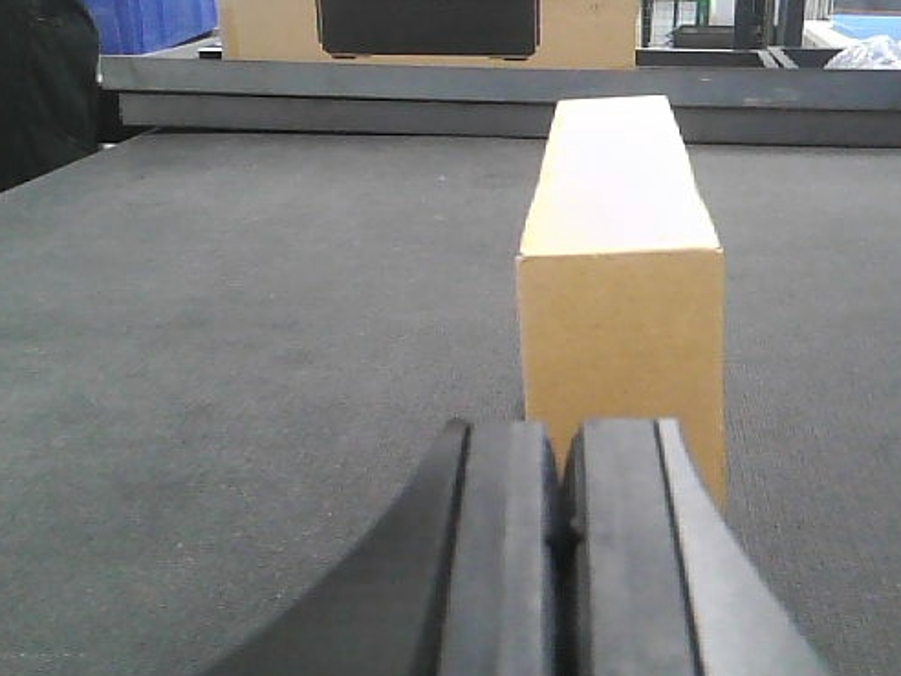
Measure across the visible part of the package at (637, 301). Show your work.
Actual size ~ 5.4 cm
Edge pixels: (517, 303), (724, 300)
Apparent size = sqrt((724 - 517)**2 + (303 - 300)**2) = 207 px
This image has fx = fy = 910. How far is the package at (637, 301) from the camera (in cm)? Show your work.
Depth = focal length * actual size / apparent size = 910 * 5.4 / 207 = 23.7 cm
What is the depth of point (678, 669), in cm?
7.1
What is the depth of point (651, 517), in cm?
9.0
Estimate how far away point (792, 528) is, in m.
0.36
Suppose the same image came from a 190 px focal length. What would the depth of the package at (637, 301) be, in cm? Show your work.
Depth = focal length * actual size / apparent size = 190 * 5.4 / 207 = 5.0 cm
